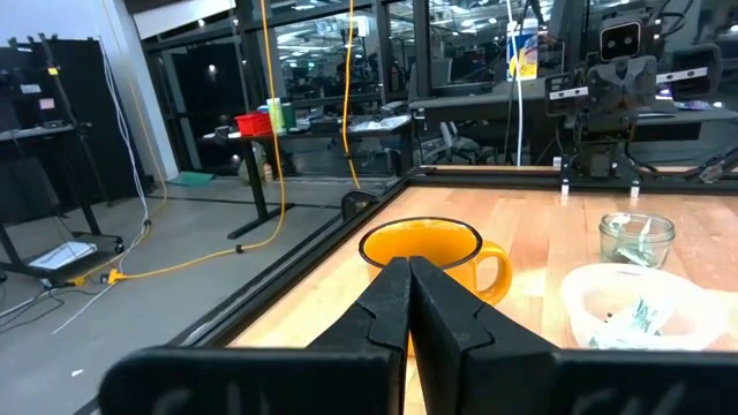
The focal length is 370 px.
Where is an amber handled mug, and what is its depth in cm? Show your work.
Position in the image: (442, 240)
Opposite edges: (363, 237), (511, 270)
Size in the image = √((511 − 363)² + (270 − 237)²) = 152 px
Actual size ≈ 14.7 cm
Depth = focal length × actual size ÷ size in the image = 370 × 14.7 ÷ 152 = 35.8 cm
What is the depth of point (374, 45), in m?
3.354
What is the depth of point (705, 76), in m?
0.453
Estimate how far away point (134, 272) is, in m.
2.476
